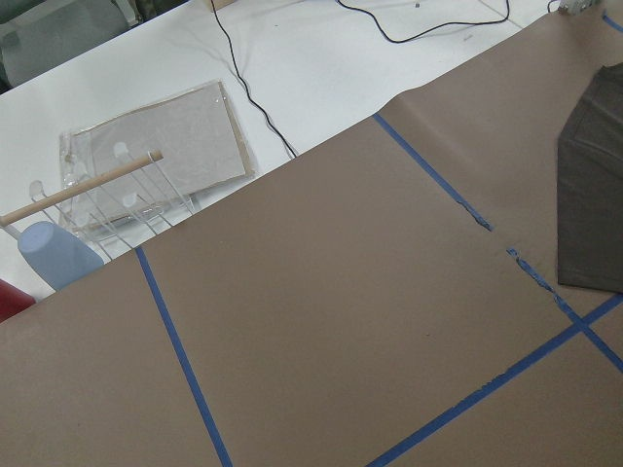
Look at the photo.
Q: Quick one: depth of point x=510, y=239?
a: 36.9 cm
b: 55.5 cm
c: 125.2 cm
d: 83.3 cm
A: b
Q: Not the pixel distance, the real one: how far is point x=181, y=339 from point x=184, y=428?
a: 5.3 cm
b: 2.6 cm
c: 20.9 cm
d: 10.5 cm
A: d
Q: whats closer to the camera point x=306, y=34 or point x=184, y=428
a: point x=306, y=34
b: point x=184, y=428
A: b
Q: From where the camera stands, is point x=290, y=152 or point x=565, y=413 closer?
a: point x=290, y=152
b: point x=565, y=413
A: b
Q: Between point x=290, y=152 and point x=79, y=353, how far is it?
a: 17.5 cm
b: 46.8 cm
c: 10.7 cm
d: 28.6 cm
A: b
